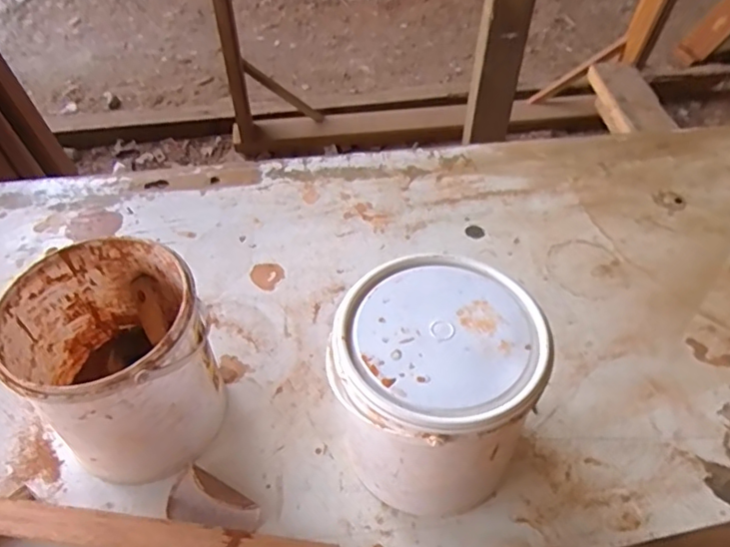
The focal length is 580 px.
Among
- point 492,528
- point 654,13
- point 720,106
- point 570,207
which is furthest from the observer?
point 720,106

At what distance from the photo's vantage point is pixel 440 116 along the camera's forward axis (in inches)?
88.97

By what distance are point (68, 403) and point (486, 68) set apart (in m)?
1.511

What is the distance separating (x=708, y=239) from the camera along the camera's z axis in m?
0.826

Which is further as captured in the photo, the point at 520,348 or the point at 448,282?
the point at 448,282

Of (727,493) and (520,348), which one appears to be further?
(727,493)

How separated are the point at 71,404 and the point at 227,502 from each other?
18.7 centimetres

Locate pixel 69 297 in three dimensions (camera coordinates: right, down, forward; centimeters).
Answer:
(-31.3, 2.6, 60.2)

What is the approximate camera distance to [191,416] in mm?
584

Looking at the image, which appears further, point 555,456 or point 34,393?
point 555,456

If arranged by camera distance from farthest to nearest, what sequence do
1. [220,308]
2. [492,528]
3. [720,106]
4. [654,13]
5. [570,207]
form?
[720,106] → [654,13] → [570,207] → [220,308] → [492,528]

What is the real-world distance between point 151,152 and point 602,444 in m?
2.104

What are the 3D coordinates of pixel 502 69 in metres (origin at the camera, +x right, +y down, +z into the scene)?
(0.387, -0.576, 1.665)

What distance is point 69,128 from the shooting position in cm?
234.7

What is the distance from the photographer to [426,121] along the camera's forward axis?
88.62 inches

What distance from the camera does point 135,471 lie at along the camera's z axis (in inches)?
23.03

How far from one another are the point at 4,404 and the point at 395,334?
1.587ft

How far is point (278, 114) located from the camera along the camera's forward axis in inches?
91.07

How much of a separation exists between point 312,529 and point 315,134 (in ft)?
6.162

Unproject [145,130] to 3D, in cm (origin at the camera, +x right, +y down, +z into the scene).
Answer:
(-86.5, -56.4, 225.2)

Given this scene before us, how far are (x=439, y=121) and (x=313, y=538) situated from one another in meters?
1.903

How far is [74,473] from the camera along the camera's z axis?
0.608 m

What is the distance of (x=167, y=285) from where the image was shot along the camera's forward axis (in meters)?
0.616
